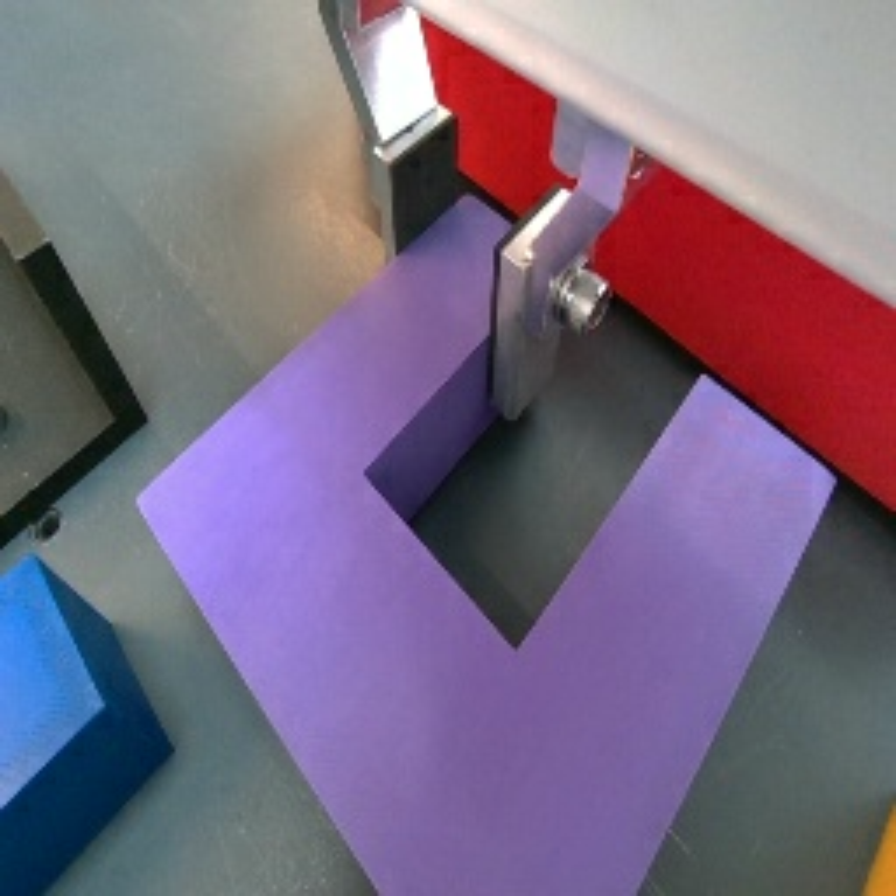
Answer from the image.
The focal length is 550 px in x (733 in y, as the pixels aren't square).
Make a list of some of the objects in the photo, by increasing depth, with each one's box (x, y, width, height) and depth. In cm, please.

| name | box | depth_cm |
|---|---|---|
| blue block | [0, 556, 172, 340] | 9.0 |
| red block | [427, 24, 469, 484] | 13.2 |

